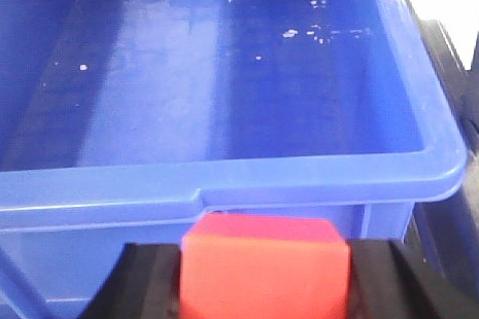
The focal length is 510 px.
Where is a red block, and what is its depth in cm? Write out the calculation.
Pixel: (265, 279)
Opposite edges: (180, 307), (344, 313)
Apparent size = √((344 − 180)² + (313 − 307)²) = 164 px
True size ≈ 3.1 cm
Distance from the camera = focal length × true size ÷ apparent size = 510 × 3.1 ÷ 164 = 9.6 cm
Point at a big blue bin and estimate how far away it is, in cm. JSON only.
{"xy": [145, 68], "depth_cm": 55.3}
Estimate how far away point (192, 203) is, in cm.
21.7
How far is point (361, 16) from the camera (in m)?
0.368
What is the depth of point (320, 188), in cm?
21.7
